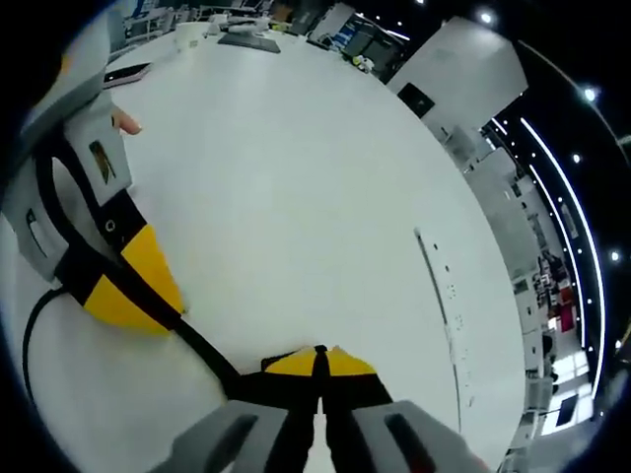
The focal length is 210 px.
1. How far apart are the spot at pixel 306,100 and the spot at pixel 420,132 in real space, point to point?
It's about 51.3 cm.
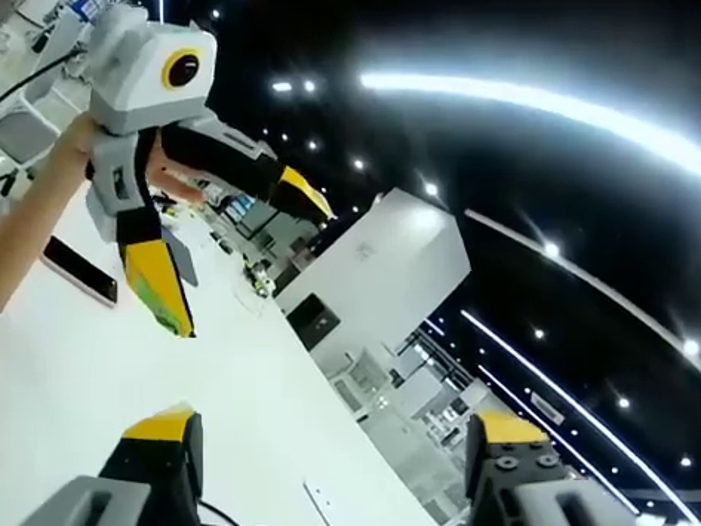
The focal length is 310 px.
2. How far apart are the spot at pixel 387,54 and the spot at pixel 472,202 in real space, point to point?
It's about 191.6 cm.
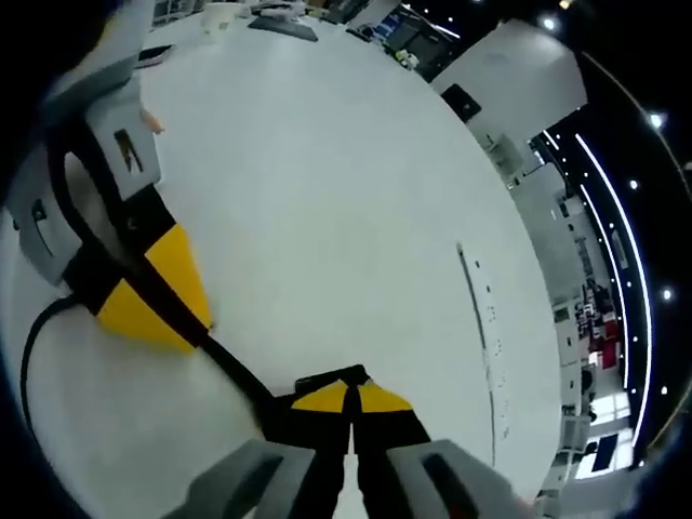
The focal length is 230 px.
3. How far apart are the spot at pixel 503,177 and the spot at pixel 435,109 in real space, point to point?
It's about 176.0 cm.
